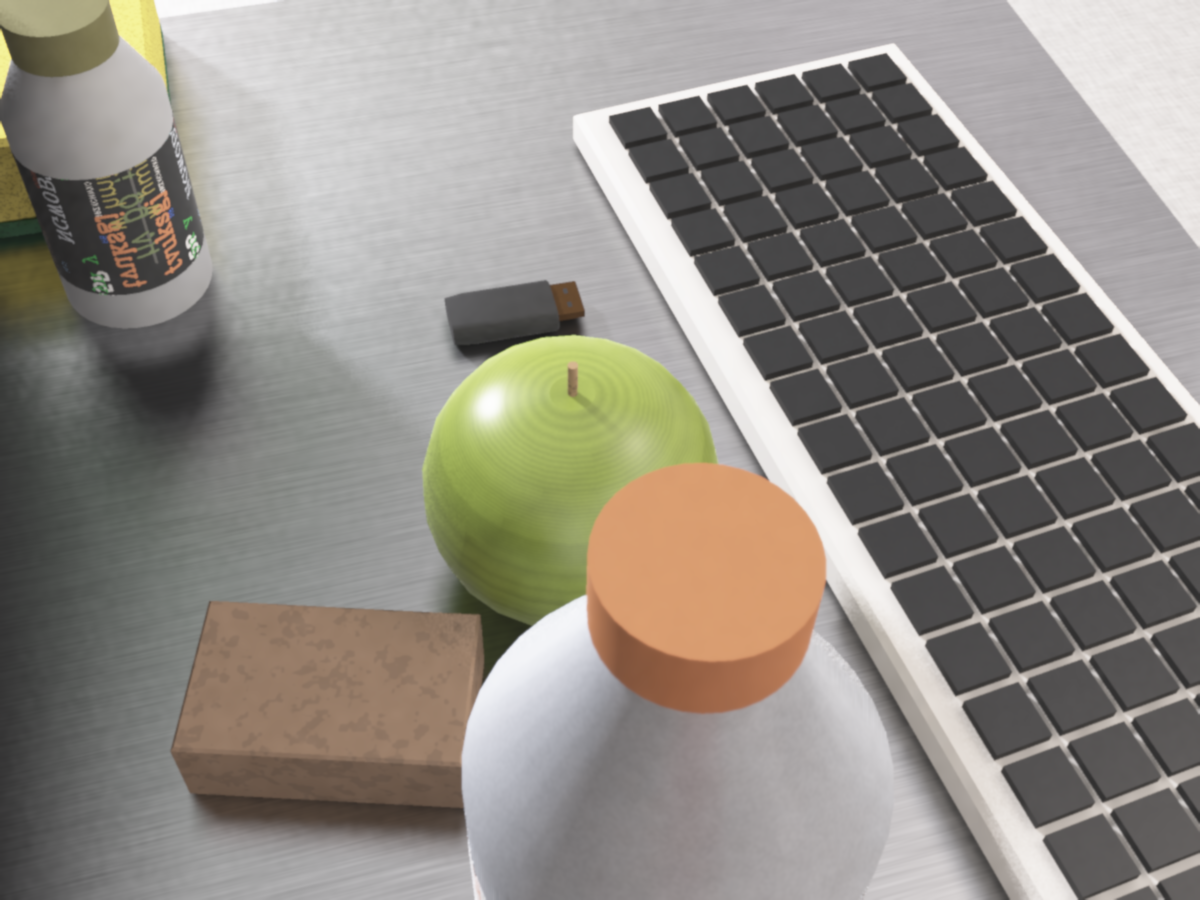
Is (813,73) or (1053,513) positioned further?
(813,73)

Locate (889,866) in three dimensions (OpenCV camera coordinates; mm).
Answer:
(71, 102, 347)

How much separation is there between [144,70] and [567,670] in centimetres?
28.2

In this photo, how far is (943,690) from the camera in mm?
362

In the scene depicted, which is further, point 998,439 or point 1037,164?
point 1037,164

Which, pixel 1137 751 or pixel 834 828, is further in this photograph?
pixel 1137 751

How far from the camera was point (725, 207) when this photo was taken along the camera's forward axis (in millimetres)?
470

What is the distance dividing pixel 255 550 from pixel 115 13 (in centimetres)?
21.4

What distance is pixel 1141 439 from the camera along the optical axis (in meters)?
0.42

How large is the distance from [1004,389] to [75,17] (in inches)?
11.17

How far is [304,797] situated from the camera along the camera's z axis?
1.158 ft

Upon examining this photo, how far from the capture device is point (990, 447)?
1.341 feet

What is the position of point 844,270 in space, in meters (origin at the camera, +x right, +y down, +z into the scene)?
(0.078, -0.057, 0.453)

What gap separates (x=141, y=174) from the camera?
1.356 feet

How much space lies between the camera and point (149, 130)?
0.41 metres

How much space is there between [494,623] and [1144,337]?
0.769ft

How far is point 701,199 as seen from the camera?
0.47m
